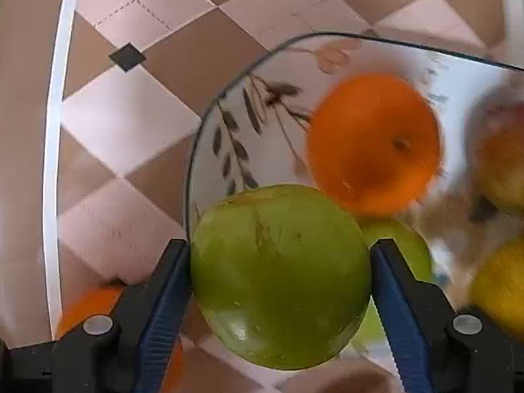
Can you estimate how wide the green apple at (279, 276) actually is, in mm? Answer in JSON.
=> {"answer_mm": 49}
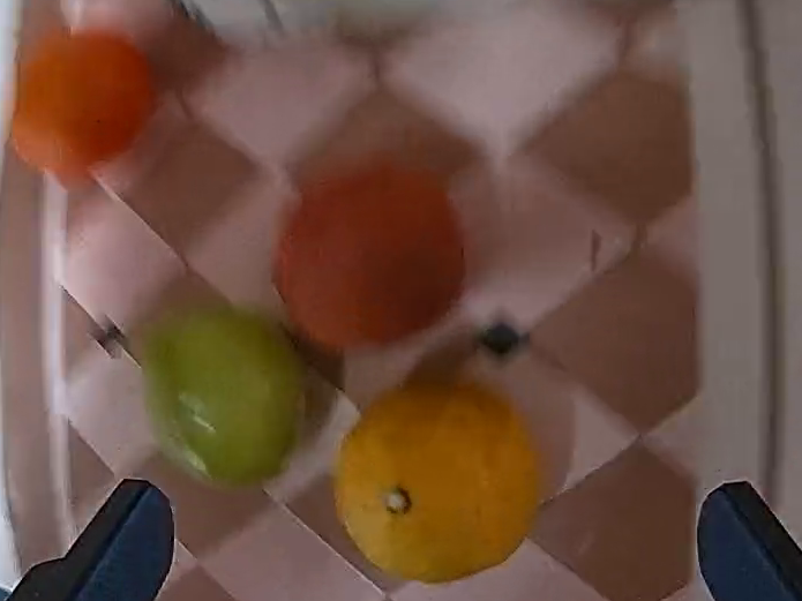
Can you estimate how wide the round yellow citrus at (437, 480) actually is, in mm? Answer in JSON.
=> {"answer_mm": 57}
